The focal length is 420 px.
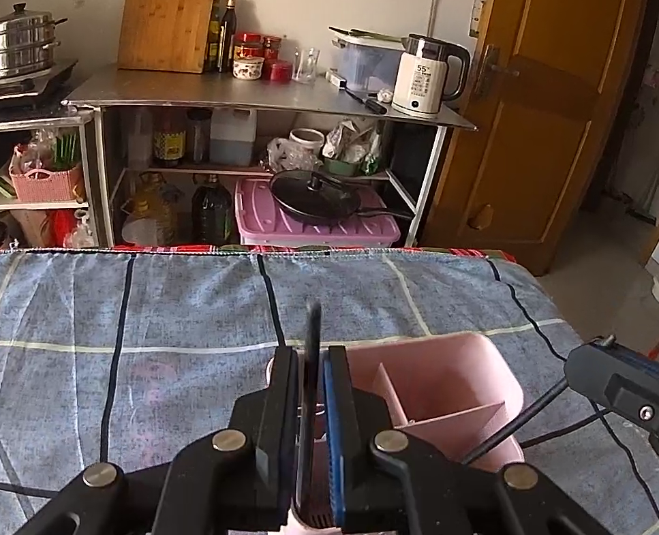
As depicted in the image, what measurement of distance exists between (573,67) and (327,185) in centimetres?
106.6

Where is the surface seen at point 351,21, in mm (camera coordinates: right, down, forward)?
(87, -906, 1358)

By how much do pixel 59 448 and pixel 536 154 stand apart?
67.43 inches

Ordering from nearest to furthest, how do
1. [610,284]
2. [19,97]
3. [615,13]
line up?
[19,97] → [615,13] → [610,284]

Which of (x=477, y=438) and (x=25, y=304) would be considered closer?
(x=477, y=438)

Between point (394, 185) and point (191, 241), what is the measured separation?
0.81 m

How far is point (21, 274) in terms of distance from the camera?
40.9cm

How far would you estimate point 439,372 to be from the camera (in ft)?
0.91

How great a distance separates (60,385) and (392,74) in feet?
4.27

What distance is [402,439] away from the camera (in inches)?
3.20

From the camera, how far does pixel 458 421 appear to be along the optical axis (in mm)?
241

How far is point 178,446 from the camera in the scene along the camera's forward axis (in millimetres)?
303

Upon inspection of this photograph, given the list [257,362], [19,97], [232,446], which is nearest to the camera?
[232,446]

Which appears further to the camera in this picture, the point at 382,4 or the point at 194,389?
the point at 382,4

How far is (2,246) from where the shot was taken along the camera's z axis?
112.4cm

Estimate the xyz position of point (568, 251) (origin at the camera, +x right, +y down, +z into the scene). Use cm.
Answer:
(145.2, -8.6, 225.7)

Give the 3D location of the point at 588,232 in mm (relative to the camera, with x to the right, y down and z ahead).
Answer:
(1846, -233, 2569)

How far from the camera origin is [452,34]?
1.47 meters

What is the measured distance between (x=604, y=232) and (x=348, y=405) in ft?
10.80

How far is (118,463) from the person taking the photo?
0.907 ft

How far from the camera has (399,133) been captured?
156.8cm

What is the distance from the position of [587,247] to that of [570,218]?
84.5 centimetres

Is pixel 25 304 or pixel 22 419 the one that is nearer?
pixel 22 419
